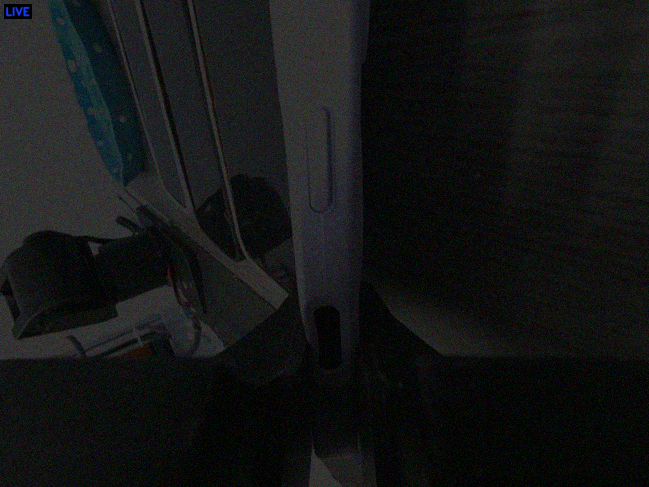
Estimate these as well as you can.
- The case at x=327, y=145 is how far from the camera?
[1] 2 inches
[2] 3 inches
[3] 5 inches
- 2
